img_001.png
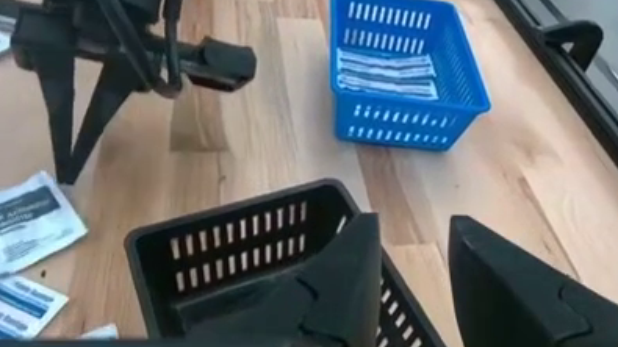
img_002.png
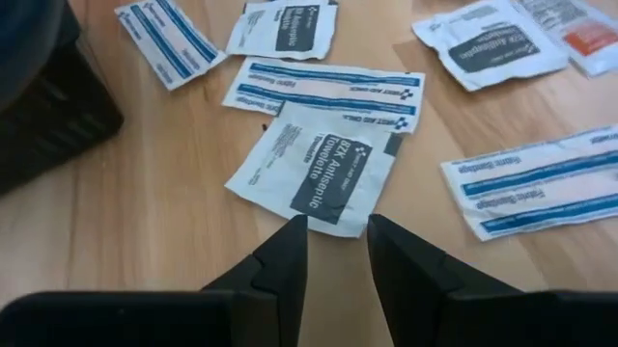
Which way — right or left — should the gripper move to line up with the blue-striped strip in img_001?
left
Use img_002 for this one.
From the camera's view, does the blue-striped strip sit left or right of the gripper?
left
